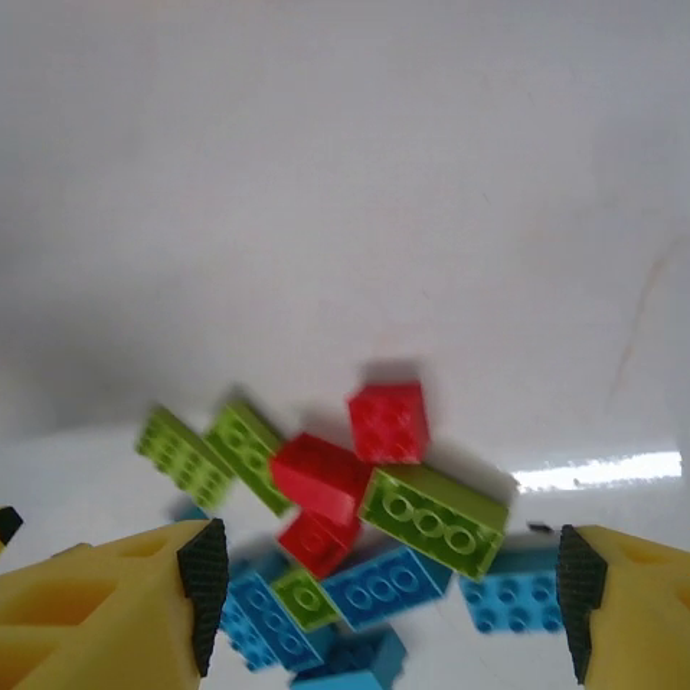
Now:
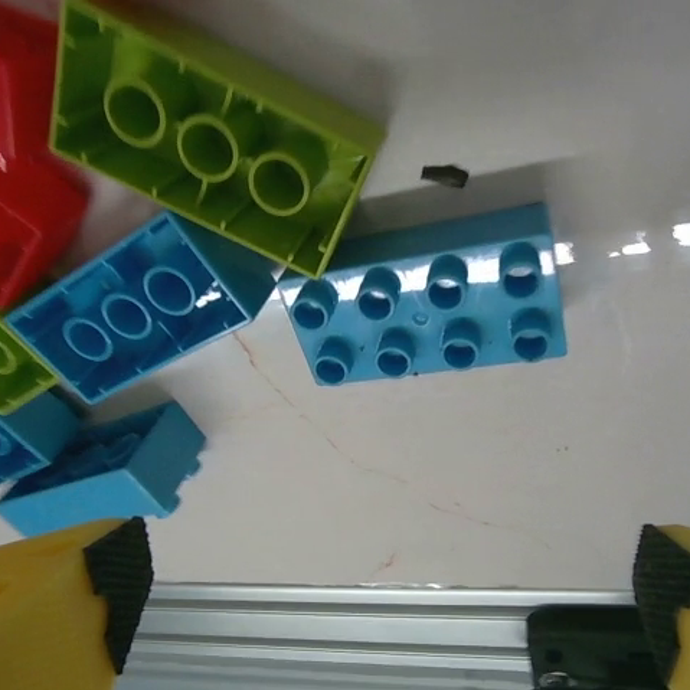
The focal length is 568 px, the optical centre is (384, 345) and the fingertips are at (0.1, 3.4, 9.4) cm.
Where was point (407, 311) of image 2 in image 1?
[523, 600]
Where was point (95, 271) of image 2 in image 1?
[369, 566]
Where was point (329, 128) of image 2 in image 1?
[481, 521]
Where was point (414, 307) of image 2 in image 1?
[526, 599]
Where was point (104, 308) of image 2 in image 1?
[371, 585]
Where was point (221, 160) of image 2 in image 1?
[434, 526]
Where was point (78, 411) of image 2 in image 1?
[335, 628]
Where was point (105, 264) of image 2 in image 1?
[374, 563]
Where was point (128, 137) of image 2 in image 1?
[396, 518]
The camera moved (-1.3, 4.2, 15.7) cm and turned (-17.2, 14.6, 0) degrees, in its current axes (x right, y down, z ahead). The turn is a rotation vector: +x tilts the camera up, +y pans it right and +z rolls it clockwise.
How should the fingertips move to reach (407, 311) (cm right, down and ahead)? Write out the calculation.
Match in image 1: (523, 600)
Lens distortion: small
Without the rotation = (523, 600) rotated by (17.2, -14.6, 0) degrees = (370, 410)
Disparity in y = 410 - 311 = 99 px
Pixels from centre = 410 - 345 = 65 px
Depth = (focal length * move down - pixels from centre * move ahead) / disparity = (568 * 4.2 - 65 * 15.7) / 99 = (2385.6 - 1020.5) / 99 = 1365.1 / 99 = 13.8 cm
Right of the camera = (x - centre x) * depth / focal length = (407 - 384) * 13.8 / 568 = 0.6 cm
Down from the camera = (y - centre y) * depth / focal length = (311 - 345) * 13.8 / 568 = -0.8 cm
Offset = (right, down, depth) - fingertips = (0.6, -0.8, 13.8) - (0.1, 3.4, 9.4) = (0.5, -4.2, 4.4) cm
Between the fingers? no
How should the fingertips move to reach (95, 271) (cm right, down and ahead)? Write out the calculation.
Match in image 1: (369, 566)
Lens distortion: small
Without the rotation = (369, 566) rotated by (17.2, -14.6, 0) degrees = (225, 389)
Disparity in x = 225 - 95 = 130 px
Pixels from centre = 225 - 384 = -159 px
Depth = (focal length * move right - pixels from centre * move ahead) / disparity = (568 * (-1.3) - (-159) * 15.7) / 130 = (-738.4 - (-2496.3)) / 130 = 1757.9 / 130 = 13.5 cm
Right of the camera = (x - centre x) * depth / focal length = (95 - 384) * 13.5 / 568 = -6.9 cm
Down from the camera = (y - centre y) * depth / focal length = (271 - 345) * 13.5 / 568 = -1.8 cm
Offset = (right, down, depth) - fingertips = (-6.9, -1.8, 13.5) - (0.1, 3.4, 9.4) = (-7.0, -5.2, 4.1) cm
Between the fingers? no
